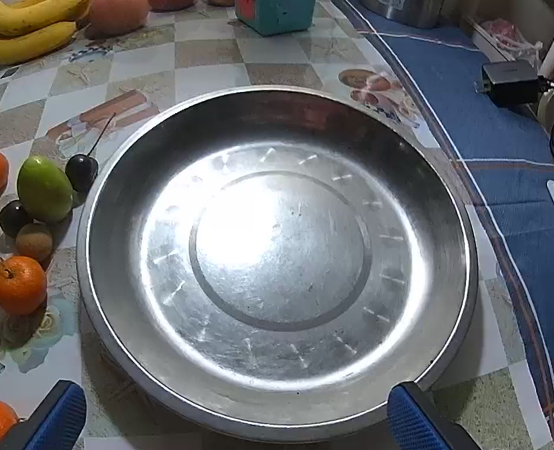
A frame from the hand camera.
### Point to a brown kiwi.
(34, 240)

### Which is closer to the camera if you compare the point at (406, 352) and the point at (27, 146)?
Of the point at (27, 146) and the point at (406, 352), the one nearer the lens is the point at (406, 352).

